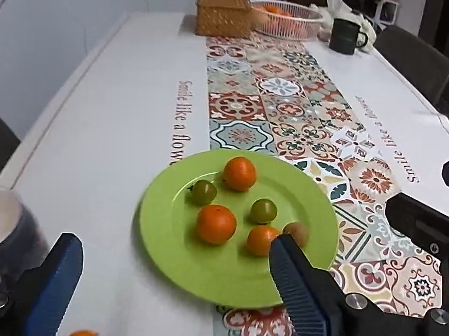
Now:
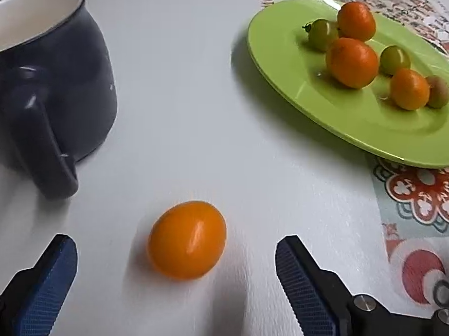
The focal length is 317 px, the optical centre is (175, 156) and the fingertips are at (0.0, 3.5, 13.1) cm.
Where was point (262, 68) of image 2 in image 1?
[143, 237]
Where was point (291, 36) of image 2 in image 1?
[180, 193]
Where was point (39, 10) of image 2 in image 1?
out of view
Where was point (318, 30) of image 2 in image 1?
[198, 191]
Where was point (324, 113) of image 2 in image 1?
[179, 273]
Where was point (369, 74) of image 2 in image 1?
[226, 235]
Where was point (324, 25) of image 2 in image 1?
[204, 186]
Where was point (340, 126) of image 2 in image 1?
[187, 283]
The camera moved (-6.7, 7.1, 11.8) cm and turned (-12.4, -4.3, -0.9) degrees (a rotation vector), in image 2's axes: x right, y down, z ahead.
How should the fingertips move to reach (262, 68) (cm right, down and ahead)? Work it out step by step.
Same point in image 1: (143, 237)
Lens distortion: too large to triangulate
Depth ≈ 20.0 cm
Right of the camera ≈ 5.8 cm
Down from the camera ≈ -5.9 cm
Offset = (right, down, depth) - fingertips = (5.8, -5.9, 20.0) - (0.0, 3.5, 13.1) = (5.8, -9.4, 6.9) cm
Between the fingers? no
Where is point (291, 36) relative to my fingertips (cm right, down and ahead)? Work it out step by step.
Same point in image 1: (180, 193)
Lens distortion: too large to triangulate
Depth ≈ 24.6 cm
Right of the camera ≈ 9.9 cm
Down from the camera ≈ -10.4 cm
Offset = (right, down, depth) - fingertips = (9.9, -10.4, 24.6) - (0.0, 3.5, 13.1) = (9.9, -13.9, 11.5) cm
Between the fingers? no
